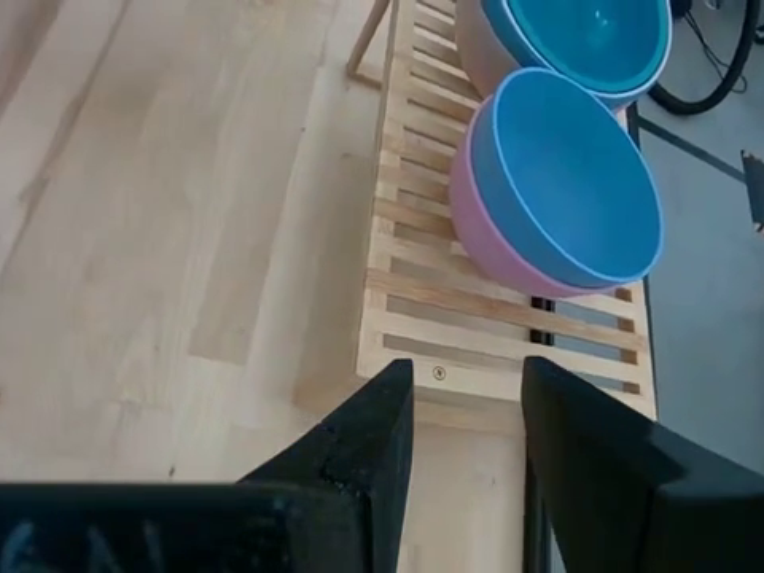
The gripper needs to line up with the pink bowl at 489,64; what side-to-side move does that take, in centimetres? No need to be exact. Right: 4 cm
The pink bowl at 489,64 relative to the end effector axis, up/down, as seen from the wrist camera, in centimetres? No need to be exact. Up: 8 cm
What is the two-direction offset between the gripper axis and the blue bowl at 557,161, in centimetres? No need to be exact. Right: 9 cm, up: 1 cm
